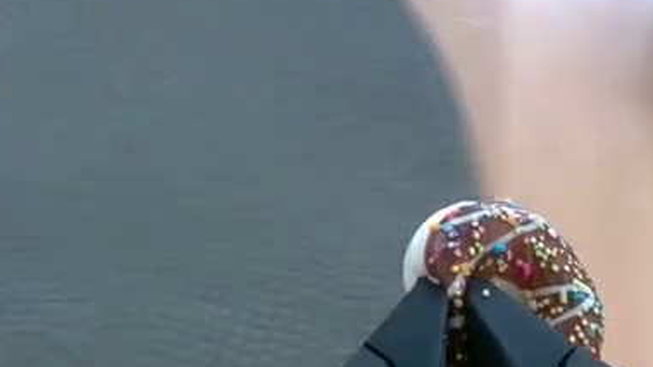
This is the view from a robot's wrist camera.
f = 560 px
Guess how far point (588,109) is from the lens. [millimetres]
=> approx. 220mm
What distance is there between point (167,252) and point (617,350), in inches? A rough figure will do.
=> approx. 6in
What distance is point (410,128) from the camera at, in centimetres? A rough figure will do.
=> approx. 21cm
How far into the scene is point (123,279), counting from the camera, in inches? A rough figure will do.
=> approx. 7in
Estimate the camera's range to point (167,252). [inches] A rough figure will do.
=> approx. 7in
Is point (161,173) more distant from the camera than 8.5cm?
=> yes
